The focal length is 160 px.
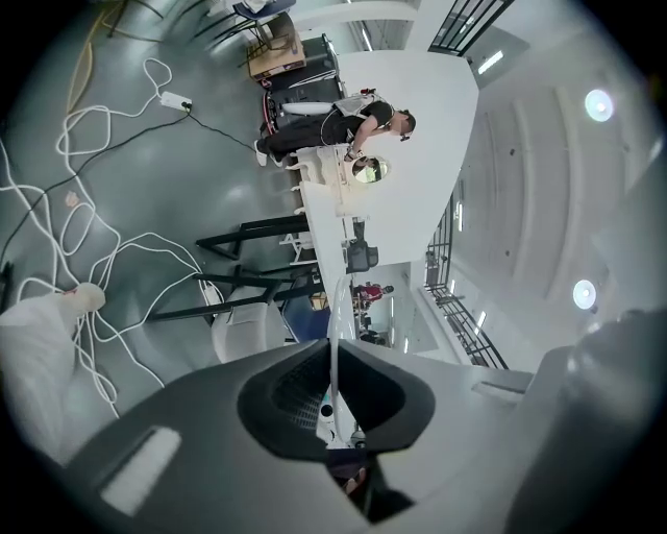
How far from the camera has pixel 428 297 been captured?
420.8cm

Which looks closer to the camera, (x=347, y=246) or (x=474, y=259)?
(x=347, y=246)

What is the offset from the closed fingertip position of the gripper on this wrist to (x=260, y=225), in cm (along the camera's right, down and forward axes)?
(-51.7, -31.6, 90.0)

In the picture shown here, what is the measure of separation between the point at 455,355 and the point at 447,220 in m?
3.702

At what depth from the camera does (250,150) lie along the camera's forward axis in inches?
47.04

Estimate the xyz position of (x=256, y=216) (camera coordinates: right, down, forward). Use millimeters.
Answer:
(-692, -427, 1302)

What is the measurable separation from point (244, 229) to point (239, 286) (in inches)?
26.86

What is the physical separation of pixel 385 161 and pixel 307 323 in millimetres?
2410

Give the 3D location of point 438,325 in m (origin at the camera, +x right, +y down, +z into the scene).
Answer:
(2.574, 1.537, 3.326)

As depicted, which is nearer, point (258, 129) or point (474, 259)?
point (258, 129)

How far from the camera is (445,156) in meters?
1.924

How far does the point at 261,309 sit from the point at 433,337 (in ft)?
13.566

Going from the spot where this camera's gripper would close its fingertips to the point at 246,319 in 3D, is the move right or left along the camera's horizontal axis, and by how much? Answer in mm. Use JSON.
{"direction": "left", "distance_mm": 216}

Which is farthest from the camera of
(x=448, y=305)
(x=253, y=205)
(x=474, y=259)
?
(x=474, y=259)

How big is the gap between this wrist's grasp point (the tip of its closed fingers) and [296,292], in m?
0.737

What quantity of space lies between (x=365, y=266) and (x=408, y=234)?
3.384 feet

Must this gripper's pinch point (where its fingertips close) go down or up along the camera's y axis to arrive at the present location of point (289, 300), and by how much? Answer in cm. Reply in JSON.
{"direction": "down", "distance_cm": 17.0}

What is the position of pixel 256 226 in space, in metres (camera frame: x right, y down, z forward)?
(-0.537, -0.258, 1.018)

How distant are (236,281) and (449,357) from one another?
3883 millimetres

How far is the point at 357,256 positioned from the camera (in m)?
2.226

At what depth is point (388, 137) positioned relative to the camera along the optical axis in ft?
6.221

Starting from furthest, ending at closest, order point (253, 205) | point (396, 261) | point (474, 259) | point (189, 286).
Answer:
1. point (474, 259)
2. point (396, 261)
3. point (253, 205)
4. point (189, 286)

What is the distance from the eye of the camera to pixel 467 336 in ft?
10.551

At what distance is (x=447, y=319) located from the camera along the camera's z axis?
370.4 cm

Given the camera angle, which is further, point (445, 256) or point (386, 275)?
point (386, 275)

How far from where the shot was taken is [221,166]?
86.7cm

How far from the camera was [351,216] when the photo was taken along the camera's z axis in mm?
1920
